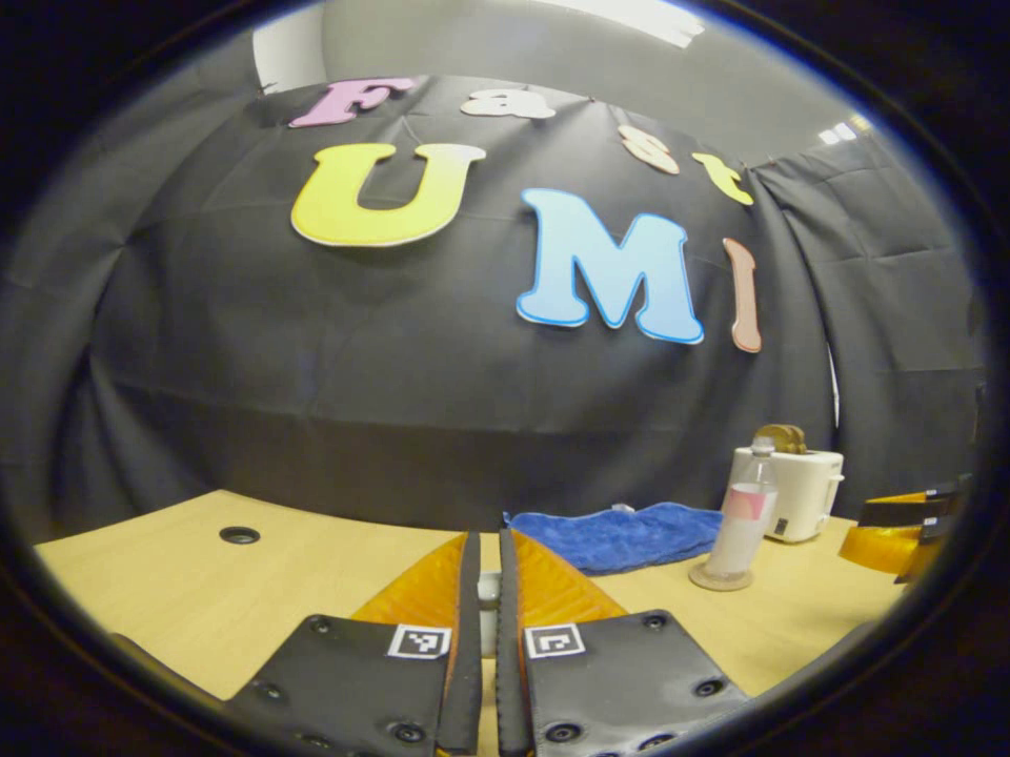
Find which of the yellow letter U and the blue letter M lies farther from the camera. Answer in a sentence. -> It's the blue letter M.
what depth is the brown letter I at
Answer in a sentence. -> It's roughly 610 mm from the lens.
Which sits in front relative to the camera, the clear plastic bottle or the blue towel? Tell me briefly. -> The clear plastic bottle.
